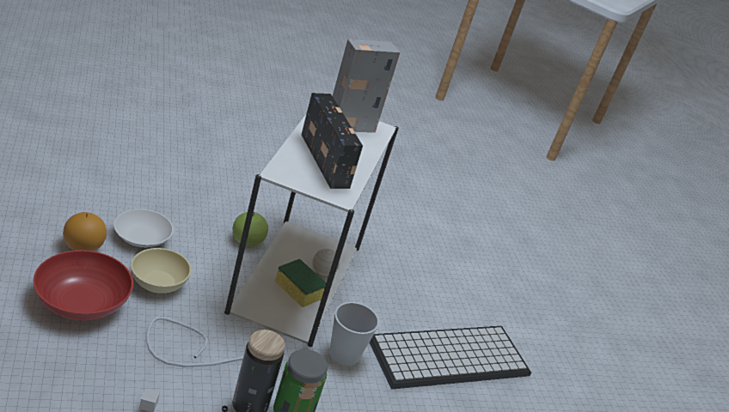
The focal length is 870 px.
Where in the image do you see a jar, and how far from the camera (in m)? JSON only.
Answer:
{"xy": [259, 372], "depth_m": 1.365}

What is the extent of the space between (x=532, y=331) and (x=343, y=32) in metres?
1.373

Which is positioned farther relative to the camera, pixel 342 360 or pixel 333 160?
pixel 342 360

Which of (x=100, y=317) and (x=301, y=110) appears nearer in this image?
(x=100, y=317)

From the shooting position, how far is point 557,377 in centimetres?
171.4

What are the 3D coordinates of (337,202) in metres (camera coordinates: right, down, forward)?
(-0.045, -0.006, 1.448)

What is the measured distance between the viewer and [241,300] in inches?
64.95

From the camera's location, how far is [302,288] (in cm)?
166.3

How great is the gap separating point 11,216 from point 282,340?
65.7 cm

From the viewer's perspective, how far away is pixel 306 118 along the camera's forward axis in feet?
5.155

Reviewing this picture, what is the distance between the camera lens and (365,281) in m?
1.802

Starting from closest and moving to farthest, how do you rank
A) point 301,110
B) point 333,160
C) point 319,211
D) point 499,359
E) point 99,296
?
point 333,160 < point 99,296 < point 499,359 < point 319,211 < point 301,110

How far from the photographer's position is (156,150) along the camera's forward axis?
1.995m

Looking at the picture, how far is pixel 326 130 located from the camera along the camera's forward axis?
148.9 cm

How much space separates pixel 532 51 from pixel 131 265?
195.9 centimetres

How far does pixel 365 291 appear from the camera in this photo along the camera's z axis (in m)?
1.777

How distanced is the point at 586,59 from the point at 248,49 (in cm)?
133.0

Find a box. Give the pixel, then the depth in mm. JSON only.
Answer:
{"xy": [364, 81], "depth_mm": 1593}

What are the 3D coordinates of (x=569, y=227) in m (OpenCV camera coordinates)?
(0.515, 0.053, 2.194)
